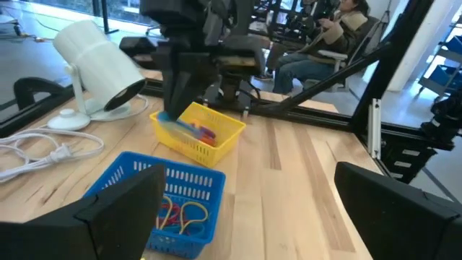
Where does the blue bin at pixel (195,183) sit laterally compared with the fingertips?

For the blue bin at pixel (195,183): 6.5cm to the left.

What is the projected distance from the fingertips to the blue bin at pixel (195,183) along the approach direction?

19.8cm or so.

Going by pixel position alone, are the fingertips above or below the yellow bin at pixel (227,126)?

In the photo, the fingertips are below the yellow bin at pixel (227,126).

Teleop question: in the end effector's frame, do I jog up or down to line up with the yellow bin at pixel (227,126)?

To aim directly at the yellow bin at pixel (227,126), the end effector must shift, in its own frame, down.

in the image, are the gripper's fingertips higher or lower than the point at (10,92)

In the image, the gripper's fingertips appear lower than the point at (10,92).

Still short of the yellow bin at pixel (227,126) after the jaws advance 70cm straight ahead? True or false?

false

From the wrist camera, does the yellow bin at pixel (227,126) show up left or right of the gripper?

Should be left.

